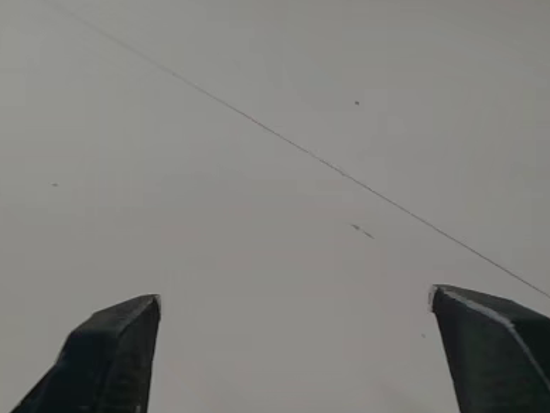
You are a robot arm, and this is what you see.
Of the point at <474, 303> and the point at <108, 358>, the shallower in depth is the point at <108, 358>.
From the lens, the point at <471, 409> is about 3.4 in away.
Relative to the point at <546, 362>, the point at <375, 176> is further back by 7.9 in.
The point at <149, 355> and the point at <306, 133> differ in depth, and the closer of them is the point at <149, 355>.
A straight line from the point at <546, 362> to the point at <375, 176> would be 8.0 in long.
